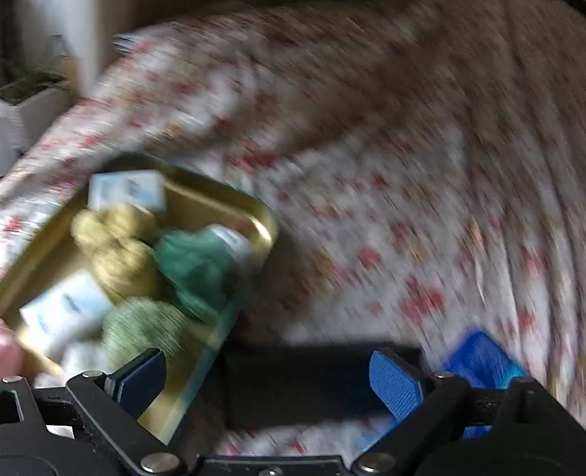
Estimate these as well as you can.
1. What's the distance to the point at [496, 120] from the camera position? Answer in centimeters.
62.0cm
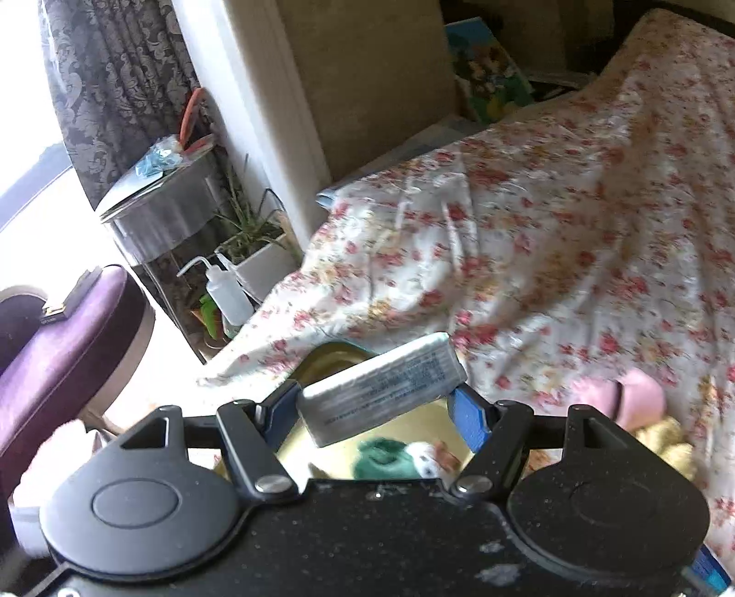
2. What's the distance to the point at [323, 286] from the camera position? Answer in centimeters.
41.8cm
